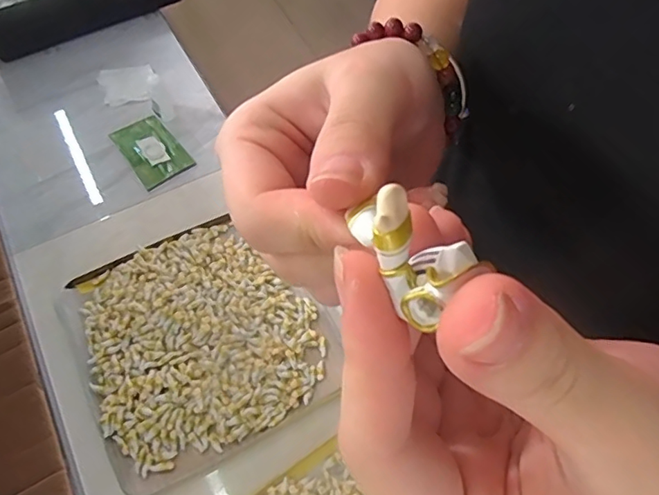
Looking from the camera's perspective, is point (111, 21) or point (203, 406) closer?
point (203, 406)

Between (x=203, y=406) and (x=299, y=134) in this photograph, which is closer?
(x=299, y=134)

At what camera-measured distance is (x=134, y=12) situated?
766 mm

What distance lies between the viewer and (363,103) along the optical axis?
141mm

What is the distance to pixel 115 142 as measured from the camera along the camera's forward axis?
65.6cm

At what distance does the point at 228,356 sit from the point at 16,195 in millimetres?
332

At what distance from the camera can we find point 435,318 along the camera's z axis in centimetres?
9.9

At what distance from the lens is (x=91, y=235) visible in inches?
23.83

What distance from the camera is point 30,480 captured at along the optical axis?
46.7cm

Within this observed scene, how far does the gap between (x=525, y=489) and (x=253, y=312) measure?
17.78 inches

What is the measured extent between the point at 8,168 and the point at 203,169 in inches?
9.20

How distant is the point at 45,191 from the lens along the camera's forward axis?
24.81 inches

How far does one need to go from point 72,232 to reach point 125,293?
4.54 inches

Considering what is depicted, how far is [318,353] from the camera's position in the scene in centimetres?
54.7

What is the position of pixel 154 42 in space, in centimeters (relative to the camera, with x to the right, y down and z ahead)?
(-25.8, -30.1, 76.5)

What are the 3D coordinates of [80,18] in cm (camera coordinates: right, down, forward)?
(-34.6, -31.8, 72.0)

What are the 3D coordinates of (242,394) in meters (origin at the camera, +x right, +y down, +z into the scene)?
(-0.083, 0.140, 0.509)

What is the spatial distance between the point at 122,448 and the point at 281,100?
435 millimetres

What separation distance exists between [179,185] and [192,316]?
187mm

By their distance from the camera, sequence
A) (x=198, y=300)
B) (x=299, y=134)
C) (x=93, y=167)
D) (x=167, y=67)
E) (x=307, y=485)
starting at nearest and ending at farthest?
(x=299, y=134) < (x=307, y=485) < (x=198, y=300) < (x=93, y=167) < (x=167, y=67)

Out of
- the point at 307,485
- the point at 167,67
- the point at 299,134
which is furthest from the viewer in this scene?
the point at 167,67

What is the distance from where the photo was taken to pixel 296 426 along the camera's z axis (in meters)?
0.514

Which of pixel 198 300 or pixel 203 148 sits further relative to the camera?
pixel 203 148
